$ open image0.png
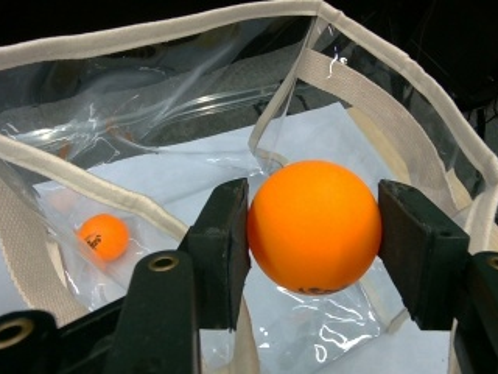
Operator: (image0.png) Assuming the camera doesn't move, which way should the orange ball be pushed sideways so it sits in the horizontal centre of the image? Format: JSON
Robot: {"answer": "right"}
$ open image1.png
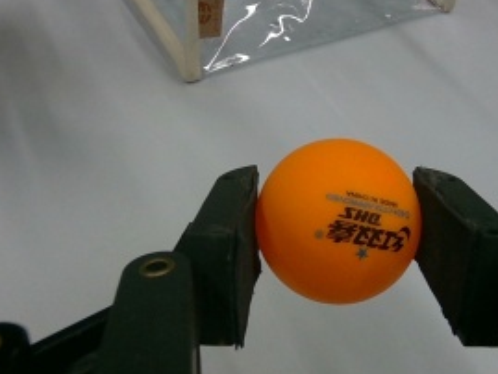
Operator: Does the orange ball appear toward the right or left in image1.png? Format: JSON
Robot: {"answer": "right"}
